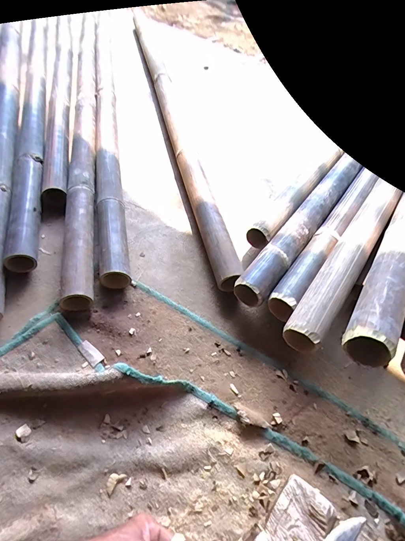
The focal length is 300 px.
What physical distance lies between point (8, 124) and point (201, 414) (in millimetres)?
912

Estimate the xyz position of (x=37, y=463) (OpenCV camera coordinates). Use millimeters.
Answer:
(-245, 286, 447)

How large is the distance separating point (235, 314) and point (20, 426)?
1.359 feet

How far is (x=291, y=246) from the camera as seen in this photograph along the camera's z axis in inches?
24.73

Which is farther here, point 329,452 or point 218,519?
point 329,452

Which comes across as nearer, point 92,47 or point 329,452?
point 329,452

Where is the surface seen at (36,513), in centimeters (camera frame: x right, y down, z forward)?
(-23.0, 33.5, 41.7)

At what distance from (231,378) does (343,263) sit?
0.293 m

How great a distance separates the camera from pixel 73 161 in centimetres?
76.1

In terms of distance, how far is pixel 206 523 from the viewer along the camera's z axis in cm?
42.6

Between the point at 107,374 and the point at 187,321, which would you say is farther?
the point at 187,321

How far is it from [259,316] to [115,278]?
11.92 inches

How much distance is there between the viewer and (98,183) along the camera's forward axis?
2.449 feet

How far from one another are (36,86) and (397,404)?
4.255 feet

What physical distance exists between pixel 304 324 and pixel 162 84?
97.7 centimetres

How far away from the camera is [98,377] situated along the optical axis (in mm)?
475

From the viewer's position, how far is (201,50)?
4.707ft

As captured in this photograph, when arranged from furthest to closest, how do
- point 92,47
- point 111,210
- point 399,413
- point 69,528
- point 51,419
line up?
point 92,47, point 111,210, point 399,413, point 51,419, point 69,528

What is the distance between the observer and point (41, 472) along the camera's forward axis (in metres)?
0.442

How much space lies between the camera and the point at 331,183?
78.4 centimetres

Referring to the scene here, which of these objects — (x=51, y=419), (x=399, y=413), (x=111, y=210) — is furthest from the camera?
(x=111, y=210)

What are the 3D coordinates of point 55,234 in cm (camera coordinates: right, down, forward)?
(-35.5, -8.6, 72.7)

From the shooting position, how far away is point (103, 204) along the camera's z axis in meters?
0.691
